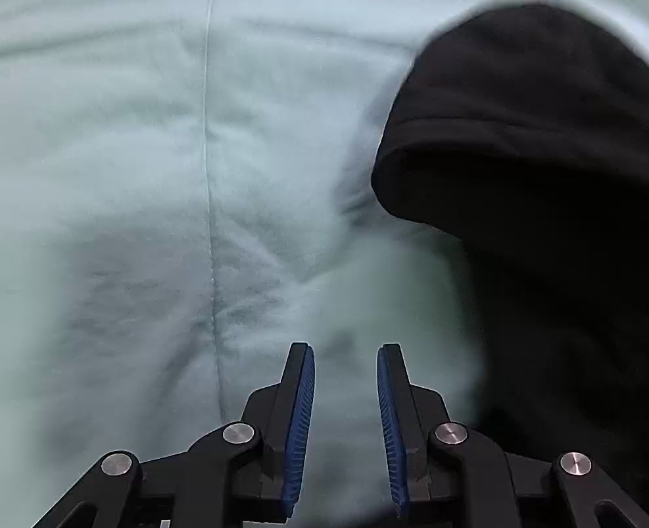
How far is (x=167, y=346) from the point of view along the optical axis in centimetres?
14.0

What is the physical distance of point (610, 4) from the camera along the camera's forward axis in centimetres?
36.4

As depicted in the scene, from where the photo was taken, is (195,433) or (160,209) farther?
(160,209)

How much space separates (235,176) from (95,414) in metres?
0.11

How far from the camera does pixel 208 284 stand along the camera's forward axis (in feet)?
0.50

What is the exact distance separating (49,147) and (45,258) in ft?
0.19

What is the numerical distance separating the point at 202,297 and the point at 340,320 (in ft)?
0.18

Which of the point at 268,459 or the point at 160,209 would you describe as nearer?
the point at 268,459

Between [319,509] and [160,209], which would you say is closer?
[319,509]

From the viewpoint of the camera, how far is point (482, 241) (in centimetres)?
14.9

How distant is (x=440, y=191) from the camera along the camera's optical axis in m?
0.14

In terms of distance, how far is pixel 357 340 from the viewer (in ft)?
0.51

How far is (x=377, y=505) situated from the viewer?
130mm

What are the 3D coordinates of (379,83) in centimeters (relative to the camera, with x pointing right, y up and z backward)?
(3.0, 10.2, -21.2)

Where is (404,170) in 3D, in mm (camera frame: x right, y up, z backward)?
(29, 34, -142)

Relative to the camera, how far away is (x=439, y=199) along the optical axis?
5.70 inches

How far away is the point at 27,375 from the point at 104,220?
0.233ft

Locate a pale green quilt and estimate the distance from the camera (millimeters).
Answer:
(95,128), 163 millimeters
